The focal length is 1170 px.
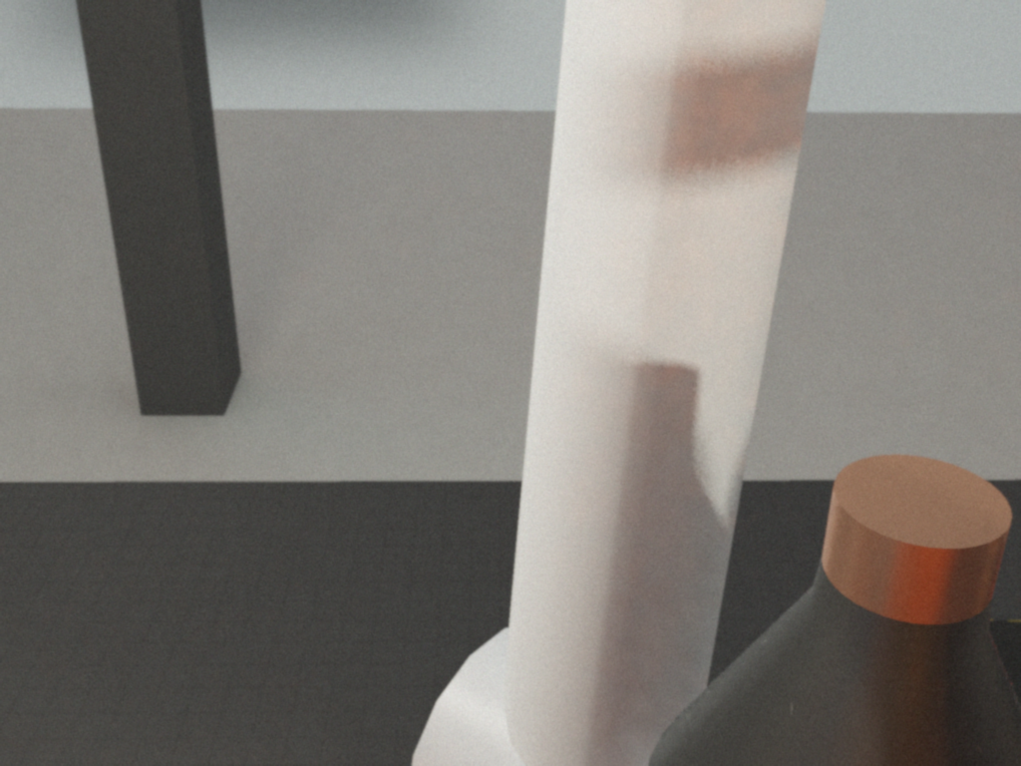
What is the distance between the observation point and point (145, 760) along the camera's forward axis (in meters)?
0.563

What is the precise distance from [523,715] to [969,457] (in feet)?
7.007

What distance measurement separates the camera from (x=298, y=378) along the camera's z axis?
8.490 feet

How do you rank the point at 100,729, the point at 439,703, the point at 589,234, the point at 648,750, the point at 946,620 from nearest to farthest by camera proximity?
the point at 946,620 → the point at 589,234 → the point at 648,750 → the point at 439,703 → the point at 100,729

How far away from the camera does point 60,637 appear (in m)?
0.641

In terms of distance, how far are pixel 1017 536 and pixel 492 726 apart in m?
0.467

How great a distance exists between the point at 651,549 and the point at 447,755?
120 mm

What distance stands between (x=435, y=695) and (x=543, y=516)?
0.280 m

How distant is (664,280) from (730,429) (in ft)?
0.173

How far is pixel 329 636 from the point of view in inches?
25.36

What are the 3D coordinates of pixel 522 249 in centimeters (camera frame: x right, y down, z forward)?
(3.5, -37.4, 329.2)

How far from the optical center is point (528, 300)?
297.8 cm

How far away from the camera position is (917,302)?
117.82 inches

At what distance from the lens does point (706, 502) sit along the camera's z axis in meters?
0.343

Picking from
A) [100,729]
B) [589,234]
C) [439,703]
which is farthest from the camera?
[100,729]

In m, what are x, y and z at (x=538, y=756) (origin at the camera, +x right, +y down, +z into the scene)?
(0.009, 0.122, 0.383)

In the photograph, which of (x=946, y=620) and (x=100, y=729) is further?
(x=100, y=729)

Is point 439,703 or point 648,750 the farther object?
point 439,703

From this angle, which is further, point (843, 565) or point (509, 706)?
point (509, 706)

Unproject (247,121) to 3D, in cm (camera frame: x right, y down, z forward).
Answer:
(-99.9, -99.5, 444.9)

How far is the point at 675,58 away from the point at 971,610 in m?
0.153

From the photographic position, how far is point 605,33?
29.7 cm

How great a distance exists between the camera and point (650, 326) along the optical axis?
0.316 metres
